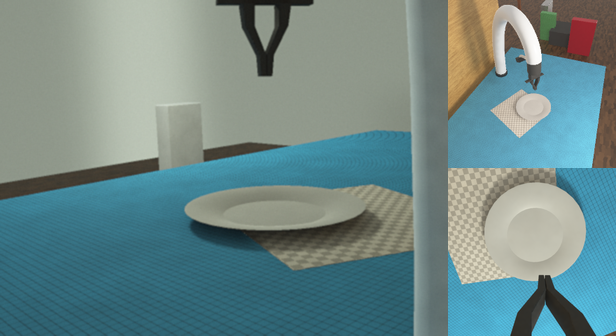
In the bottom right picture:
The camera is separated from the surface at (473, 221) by 29.9 cm.
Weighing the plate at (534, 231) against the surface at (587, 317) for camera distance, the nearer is the plate at (534, 231).
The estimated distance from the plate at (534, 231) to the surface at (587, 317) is 29.5 cm.
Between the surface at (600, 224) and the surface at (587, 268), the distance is 10.6 cm.
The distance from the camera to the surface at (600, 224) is 30.7 cm.
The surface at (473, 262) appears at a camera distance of 33.4 cm.
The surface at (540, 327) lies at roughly 41.9 cm from the camera.
